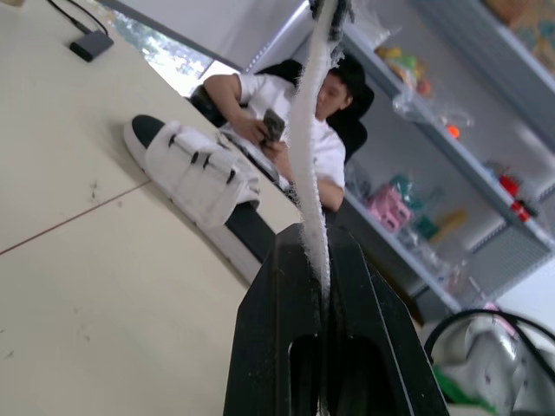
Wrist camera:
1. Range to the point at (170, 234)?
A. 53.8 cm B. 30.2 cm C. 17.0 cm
B.
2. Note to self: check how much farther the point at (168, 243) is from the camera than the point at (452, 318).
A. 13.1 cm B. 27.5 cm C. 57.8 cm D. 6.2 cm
D.
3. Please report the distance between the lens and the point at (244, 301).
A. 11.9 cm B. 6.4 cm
B.
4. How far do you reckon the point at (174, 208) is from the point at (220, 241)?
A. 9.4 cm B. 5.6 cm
B.
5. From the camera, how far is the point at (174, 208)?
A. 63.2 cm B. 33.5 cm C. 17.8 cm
B.
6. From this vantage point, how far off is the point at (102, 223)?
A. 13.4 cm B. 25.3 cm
B.
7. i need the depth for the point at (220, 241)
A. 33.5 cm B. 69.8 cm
A.
